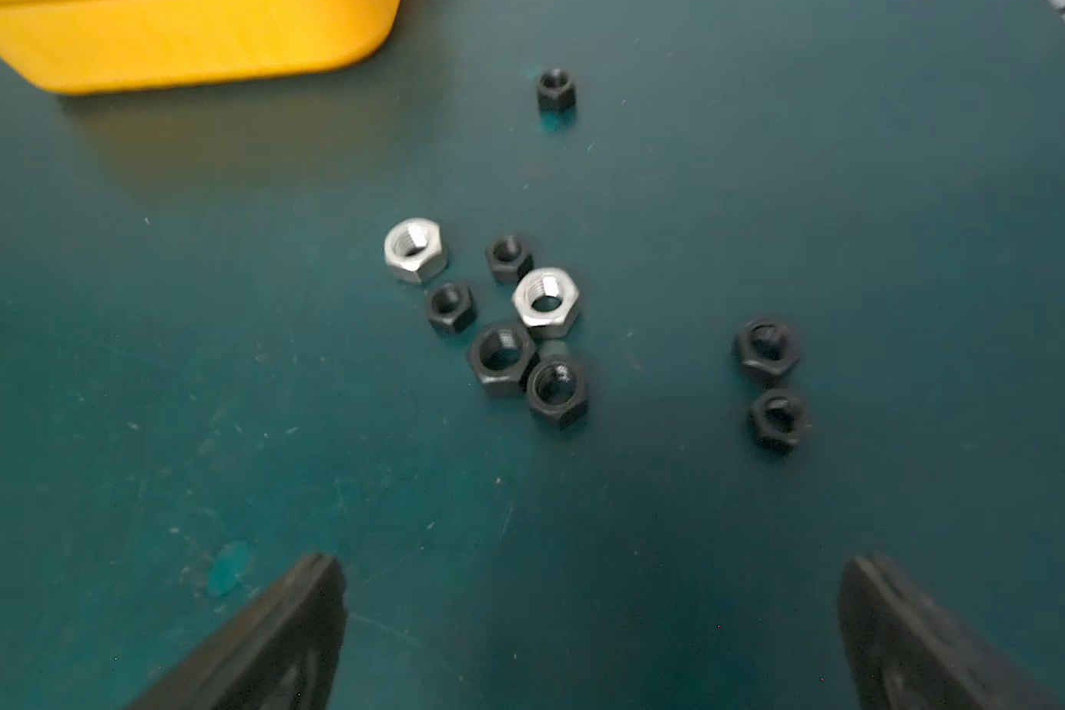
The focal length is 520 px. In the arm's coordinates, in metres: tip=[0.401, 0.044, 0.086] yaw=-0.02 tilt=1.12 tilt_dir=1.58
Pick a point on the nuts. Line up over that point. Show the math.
Nuts: at (504, 353)
Going straight down, the gripper lands at: (585, 641)
Gap right in the picture ≈ -0.032 m
Gap up in the picture ≈ 0.090 m
Picture right, in the arm's axes = (cos(yaw), sin(yaw)) = (cos(-0.02), sin(-0.02)) = (1.000, -0.020)
Picture up, in the arm's axes = (-sin(yaw), cos(yaw)) = (0.020, 1.000)
Move = gap right × picture right + gap up × picture up = -0.032 × (1.000, -0.020) + 0.090 × (0.020, 1.000) = (-0.030, 0.091) m
Target = tip + move = (0.401, 0.044) + (-0.030, 0.091) = (0.371, 0.135) m
Length of the move = √((-0.030)² + 0.091²) = 0.096 m
Lined up before moving (within 0.02 m)? 0.096 ≥ 0.02, so no
